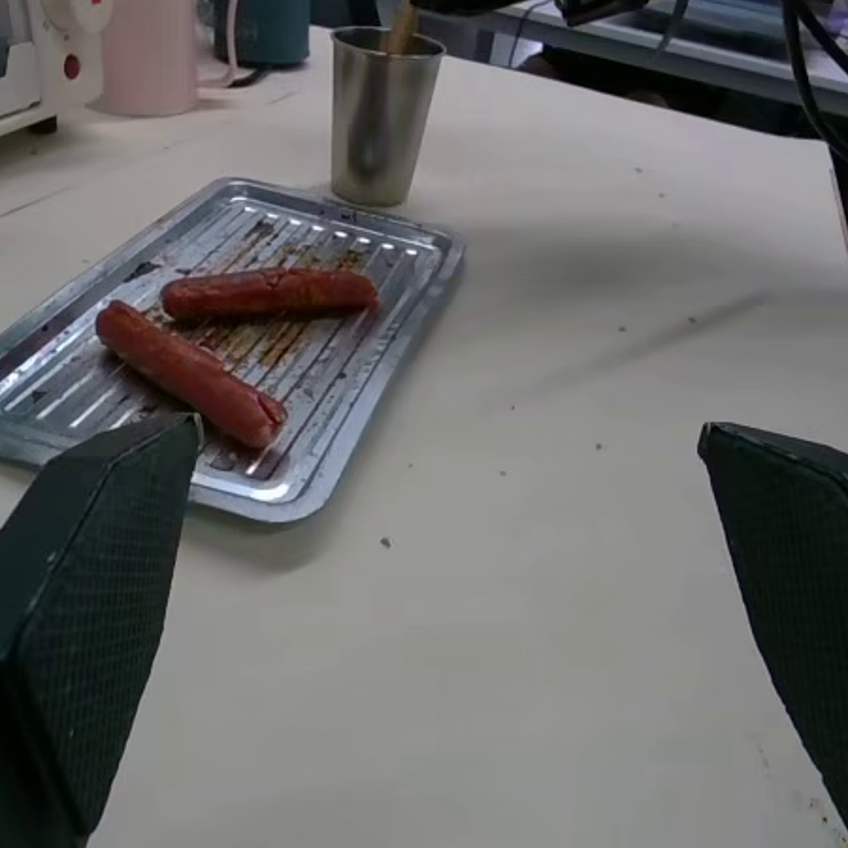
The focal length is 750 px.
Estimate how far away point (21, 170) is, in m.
0.41
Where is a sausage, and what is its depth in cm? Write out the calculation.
Location: (178, 366)
Opposite edges: (173, 394), (204, 349)
Span in the image = √((204 − 173)² + (394 − 349)²) = 55 px
Physical span ≈ 1.8 cm
Distance from the camera = focal length × physical span ÷ span in the image = 750 × 1.8 ÷ 55 = 24.5 cm
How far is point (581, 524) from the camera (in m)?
0.24
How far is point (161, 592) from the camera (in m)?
0.09
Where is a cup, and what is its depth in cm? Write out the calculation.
Location: (383, 89)
Opposite edges: (334, 116), (426, 116)
Span in the image = 426 − 334 = 92 px
Physical span ≈ 5.3 cm
Distance from the camera = focal length × physical span ÷ span in the image = 750 × 5.3 ÷ 92 = 43.2 cm
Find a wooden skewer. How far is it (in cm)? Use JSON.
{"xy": [404, 29], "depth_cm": 38.8}
